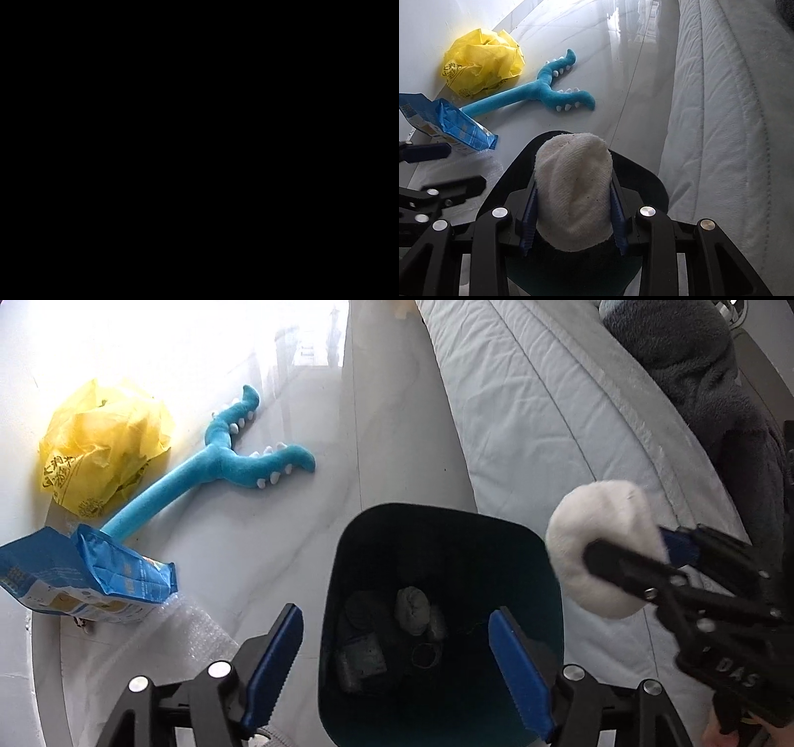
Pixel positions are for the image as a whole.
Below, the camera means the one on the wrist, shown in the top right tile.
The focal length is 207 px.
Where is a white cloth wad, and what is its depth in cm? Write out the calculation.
Position in the image: (574, 188)
Edges: (537, 194), (610, 191)
Size in the image = √((610 - 537)² + (194 - 191)²) = 73 px
Actual size ≈ 3.6 cm
Distance = focal length · actual size / size in the image = 207 · 3.6 / 73 = 10.2 cm
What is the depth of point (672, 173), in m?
0.223
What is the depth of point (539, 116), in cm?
68.4
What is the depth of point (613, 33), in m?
0.855
